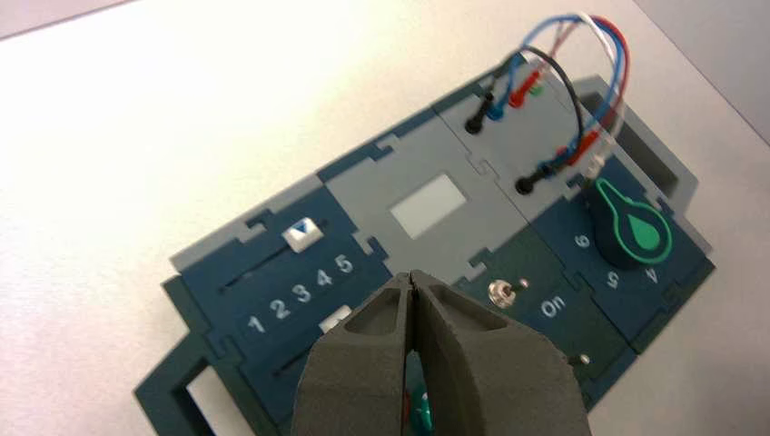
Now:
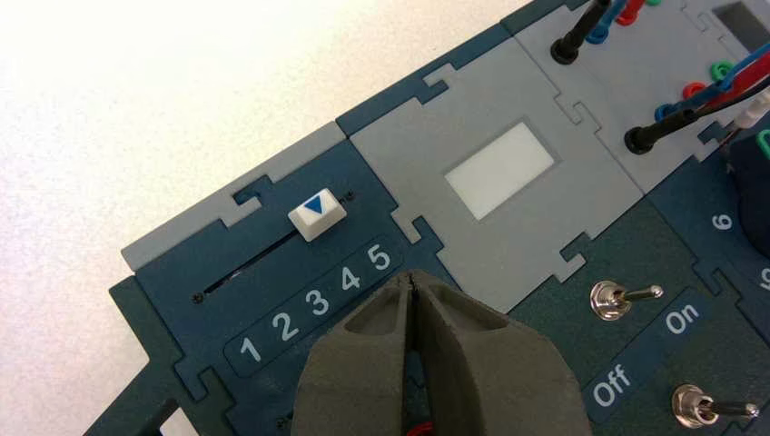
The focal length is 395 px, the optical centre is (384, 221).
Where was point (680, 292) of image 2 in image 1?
[552, 288]
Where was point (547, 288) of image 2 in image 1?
[459, 285]
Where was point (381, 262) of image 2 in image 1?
[345, 266]
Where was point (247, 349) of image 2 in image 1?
[254, 323]
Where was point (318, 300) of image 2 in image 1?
[302, 291]
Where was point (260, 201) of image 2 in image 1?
[264, 226]
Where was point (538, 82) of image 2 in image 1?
[455, 146]
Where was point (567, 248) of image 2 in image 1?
[473, 258]
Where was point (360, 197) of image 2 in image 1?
[332, 223]
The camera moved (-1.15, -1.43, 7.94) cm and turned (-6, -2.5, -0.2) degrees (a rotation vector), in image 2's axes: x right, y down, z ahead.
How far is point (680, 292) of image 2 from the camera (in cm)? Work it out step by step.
Same point in image 1: (552, 288)
Lens distortion: small
Without the rotation = (552, 288) rotated by (6, 2.5, 0.2) degrees = (570, 248)
Parallax in x = 570 - 680 = -110 px
Pixels from centre = 570 - 384 = 186 px
Depth = (focal length × move right - pixels from centre × move ahead) / parallax = (395 × (-1.15) - 186 × 7.94) / (-110) = (-454.25 - 1476.84) / (-110) = -1931.09 / (-110) = 17.6 cm
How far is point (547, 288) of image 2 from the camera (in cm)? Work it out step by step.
Same point in image 1: (459, 285)
Lens distortion: small
Without the rotation = (459, 285) rotated by (6, 2.5, 0.2) degrees = (476, 244)
Parallax in x = 476 - 547 = -71 px
Pixels from centre = 476 - 384 = 92 px
Depth = (focal length × move right - pixels from centre × move ahead) / parallax = (395 × (-1.15) - 92 × 7.94) / (-71) = (-454.25 - 730.48) / (-71) = -1184.73 / (-71) = 16.7 cm
